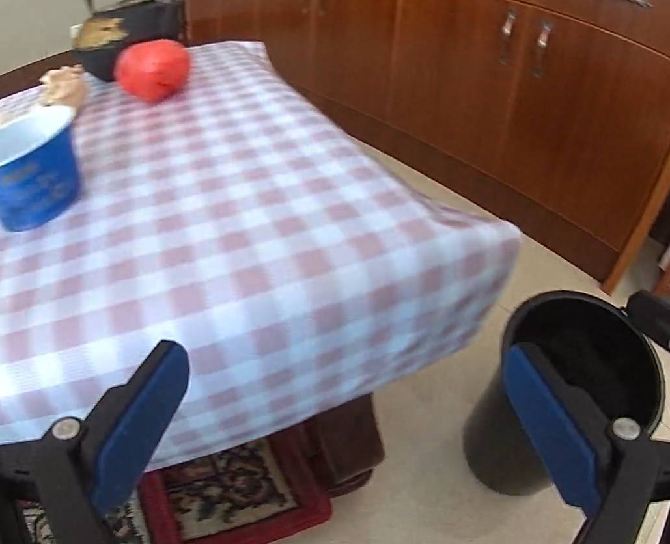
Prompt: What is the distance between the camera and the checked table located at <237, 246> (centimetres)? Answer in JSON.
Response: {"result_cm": 18.7}

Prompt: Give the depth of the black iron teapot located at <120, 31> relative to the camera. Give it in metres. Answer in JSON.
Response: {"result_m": 0.336}

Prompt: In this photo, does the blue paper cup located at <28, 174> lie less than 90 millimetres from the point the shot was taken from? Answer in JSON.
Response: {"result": false}

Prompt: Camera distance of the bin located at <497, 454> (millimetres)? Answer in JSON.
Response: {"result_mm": 440}

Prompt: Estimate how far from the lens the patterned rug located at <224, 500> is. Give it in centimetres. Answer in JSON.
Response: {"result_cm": 39.9}

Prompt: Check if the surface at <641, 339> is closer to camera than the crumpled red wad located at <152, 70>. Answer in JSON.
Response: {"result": false}

